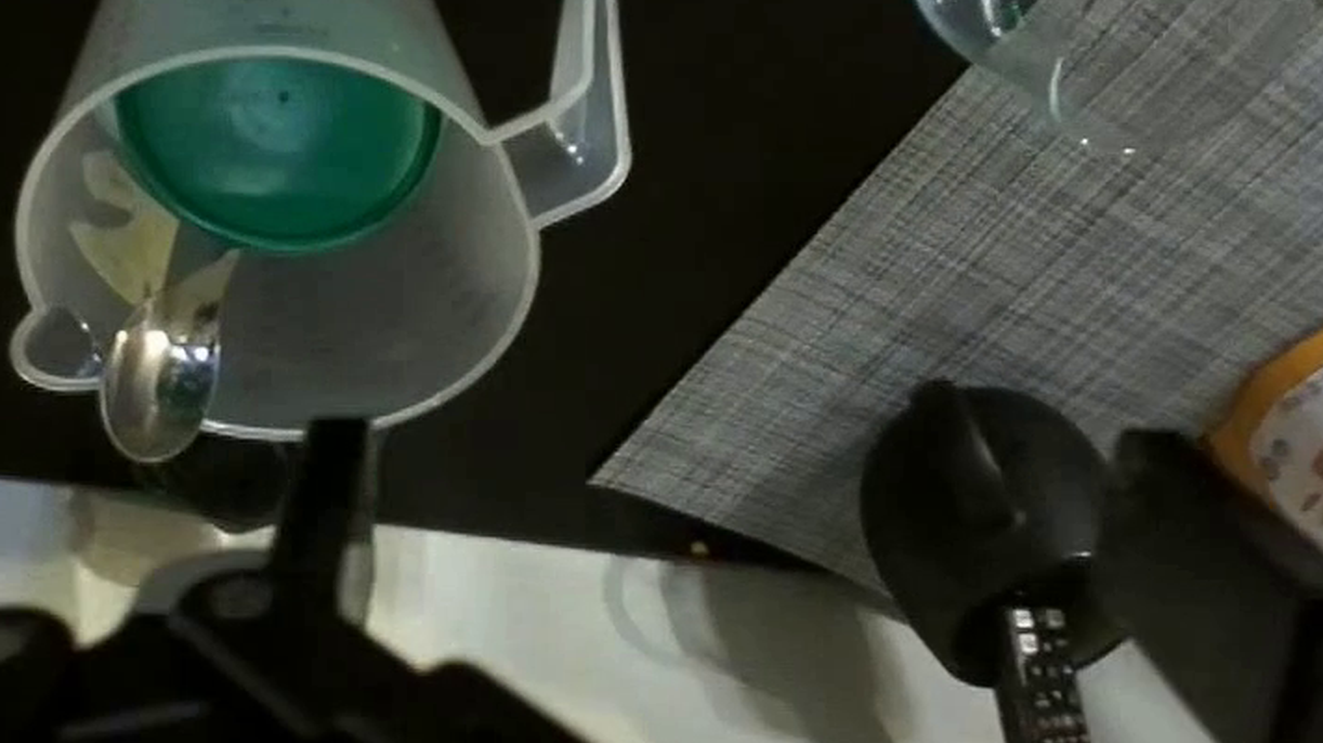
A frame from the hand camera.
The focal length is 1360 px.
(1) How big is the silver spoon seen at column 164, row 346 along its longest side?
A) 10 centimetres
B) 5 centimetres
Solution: B) 5 centimetres
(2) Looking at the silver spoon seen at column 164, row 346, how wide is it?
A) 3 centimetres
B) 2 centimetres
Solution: A) 3 centimetres
